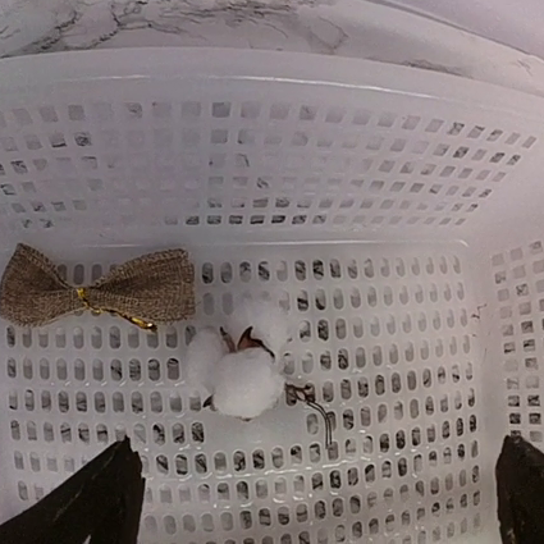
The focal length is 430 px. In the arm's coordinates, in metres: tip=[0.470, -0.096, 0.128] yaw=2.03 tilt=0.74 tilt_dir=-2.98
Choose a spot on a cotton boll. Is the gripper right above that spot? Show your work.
Cotton boll: at (250, 383)
Spot straight below the gripper: (257, 416)
Error right in the image ≈ -0.009 m
Error up in the image ≈ 0.018 m
Image right, in the arm's axes = (cos(yaw), sin(yaw)) = (cos(2.03), sin(2.03)) = (-0.443, 0.896)
Image up, in the arm's axes = (-sin(yaw), cos(yaw)) = (-0.896, -0.443)
Move = error right * image right + error up * image up = -0.009 * (-0.443, 0.896) + 0.018 * (-0.896, -0.443) = (-0.012, -0.016) m
Goal = tip + move = (0.470, -0.096) + (-0.012, -0.016) = (0.458, -0.112) m
Distance to move = sqrt((-0.012)^2 + (-0.016)^2) = 0.02000 m
Lined up (within 0.02 m)? 0.02000 >= 0.02, so no
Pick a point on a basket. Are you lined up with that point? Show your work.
Basket: at (440, 227)
Spot straight below the gripper: (257, 416)
Error right in the image ≈ 0.101 m
Error up in the image ≈ 0.101 m
Image right, in the arm's axes = (cos(yaw), sin(yaw)) = (cos(2.03), sin(2.03)) = (-0.443, 0.896)
Image up, in the arm's axes = (-sin(yaw), cos(yaw)) = (-0.896, -0.443)
Move = error right * image right + error up * image up = 0.101 * (-0.443, 0.896) + 0.101 * (-0.896, -0.443) = (-0.135, 0.046) m
Goal = tip + move = (0.470, -0.096) + (-0.135, 0.046) = (0.335, -0.050) m
Distance to move = sqrt((-0.135)^2 + 0.046^2) = 0.143 m
Lined up (within 0.02 m)? 0.143 >= 0.02, so no
